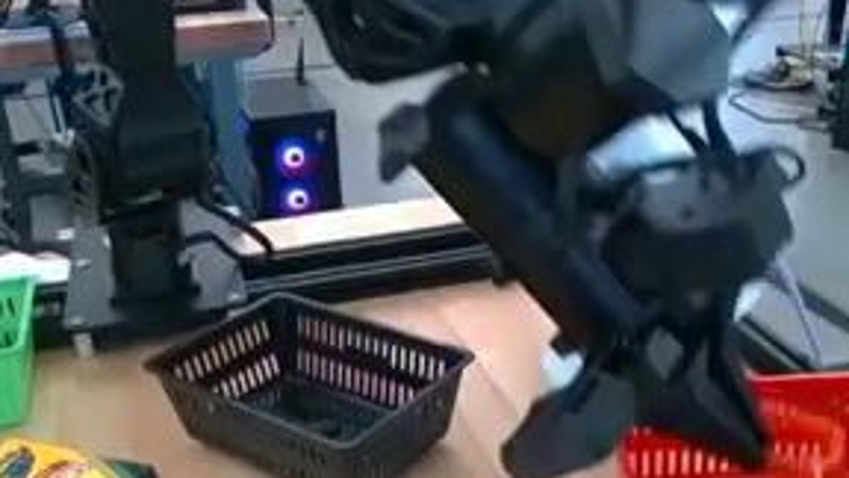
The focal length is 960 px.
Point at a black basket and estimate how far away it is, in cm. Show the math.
Location: (311, 390)
Endpoints: (176, 349), (434, 439)
Span in pixels = √((434 − 176)² + (439 − 349)²) = 273 px
True span ≈ 16.2 cm
Depth = focal length × true span / span in pixels = 960 × 16.2 / 273 = 57.0 cm
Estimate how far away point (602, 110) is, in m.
0.33
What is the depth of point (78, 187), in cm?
66.9
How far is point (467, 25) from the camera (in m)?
0.36
